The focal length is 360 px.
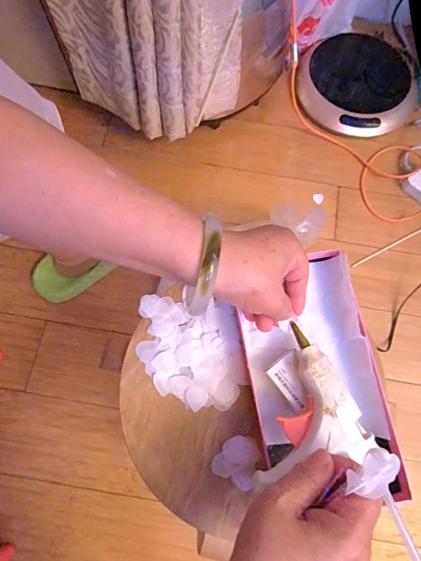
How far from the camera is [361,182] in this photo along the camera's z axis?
75.1cm

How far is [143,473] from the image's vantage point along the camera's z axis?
318 millimetres

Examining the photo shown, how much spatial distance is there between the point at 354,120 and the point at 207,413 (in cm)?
71.2

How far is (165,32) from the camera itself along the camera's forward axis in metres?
0.477

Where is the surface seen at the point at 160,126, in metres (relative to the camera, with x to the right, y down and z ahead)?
(-0.089, -0.275, 0.637)

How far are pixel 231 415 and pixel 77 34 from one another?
23.38 inches

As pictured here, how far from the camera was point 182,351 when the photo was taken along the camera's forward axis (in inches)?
13.59

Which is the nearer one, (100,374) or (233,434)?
(233,434)

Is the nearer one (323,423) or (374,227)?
(323,423)

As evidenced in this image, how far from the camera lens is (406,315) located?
2.206 feet

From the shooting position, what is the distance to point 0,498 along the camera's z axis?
1.882ft

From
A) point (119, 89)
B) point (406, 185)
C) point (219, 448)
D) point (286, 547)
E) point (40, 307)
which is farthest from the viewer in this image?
point (406, 185)

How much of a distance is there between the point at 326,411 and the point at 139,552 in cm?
46.2

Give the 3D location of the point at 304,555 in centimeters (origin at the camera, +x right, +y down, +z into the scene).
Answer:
(5.4, 15.9, 20.5)

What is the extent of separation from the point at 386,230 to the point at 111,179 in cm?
64.8

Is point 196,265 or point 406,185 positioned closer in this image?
point 196,265

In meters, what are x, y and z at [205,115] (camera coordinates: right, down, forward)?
(-0.010, -0.305, 0.661)

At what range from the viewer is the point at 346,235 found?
0.722m

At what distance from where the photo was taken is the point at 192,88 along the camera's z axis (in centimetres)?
58.0

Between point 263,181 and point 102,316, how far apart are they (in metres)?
0.431

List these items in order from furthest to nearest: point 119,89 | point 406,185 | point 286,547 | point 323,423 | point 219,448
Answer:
point 406,185, point 119,89, point 219,448, point 323,423, point 286,547

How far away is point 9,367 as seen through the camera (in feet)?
2.072

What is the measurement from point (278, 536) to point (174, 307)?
209 mm
